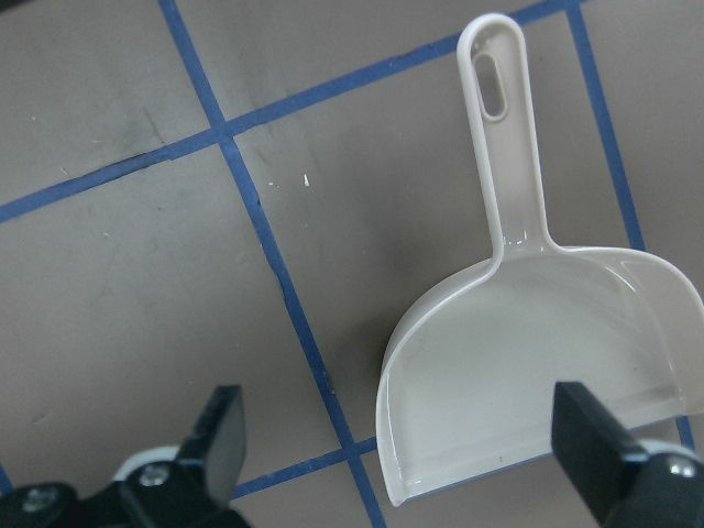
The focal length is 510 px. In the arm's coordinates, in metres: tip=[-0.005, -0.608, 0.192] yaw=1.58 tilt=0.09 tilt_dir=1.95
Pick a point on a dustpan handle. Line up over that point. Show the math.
Dustpan handle: at (512, 175)
Spot straight below the gripper: (359, 271)
Gap right in the picture ≈ 0.079 m
Gap up in the picture ≈ 0.062 m
Picture right, in the arm's axes = (cos(yaw), sin(yaw)) = (cos(1.58), sin(1.58)) = (-0.009, 1.000)
Picture up, in the arm's axes = (-sin(yaw), cos(yaw)) = (-1.000, -0.009)
Move = gap right × picture right + gap up × picture up = 0.079 × (-0.009, 1.000) + 0.062 × (-1.000, -0.009) = (-0.063, 0.078) m
New position = tip + move = (-0.005, -0.608) + (-0.063, 0.078) = (-0.068, -0.530) m
Distance to move = √((-0.063)² + 0.078²) = 0.100 m
Already lined up (within 0.02 m)? 0.100 ≥ 0.02, so no
